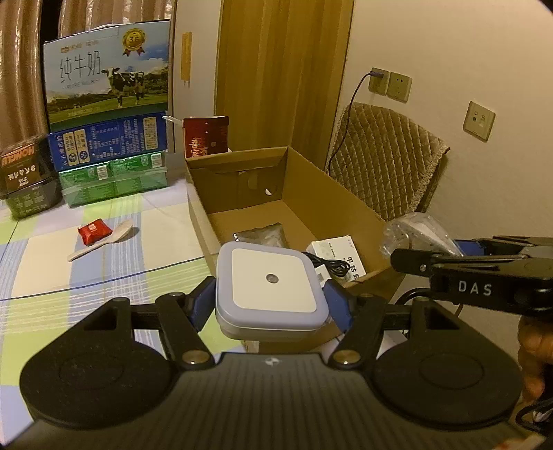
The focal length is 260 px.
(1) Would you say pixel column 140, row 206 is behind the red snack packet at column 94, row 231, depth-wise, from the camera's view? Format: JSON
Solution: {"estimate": true}
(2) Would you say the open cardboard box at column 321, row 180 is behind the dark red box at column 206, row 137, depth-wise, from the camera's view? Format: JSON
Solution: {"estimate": false}
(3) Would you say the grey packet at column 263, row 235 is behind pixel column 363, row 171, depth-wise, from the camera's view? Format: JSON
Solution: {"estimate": false}
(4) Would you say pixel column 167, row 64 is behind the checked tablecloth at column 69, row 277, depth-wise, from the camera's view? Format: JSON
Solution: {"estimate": true}
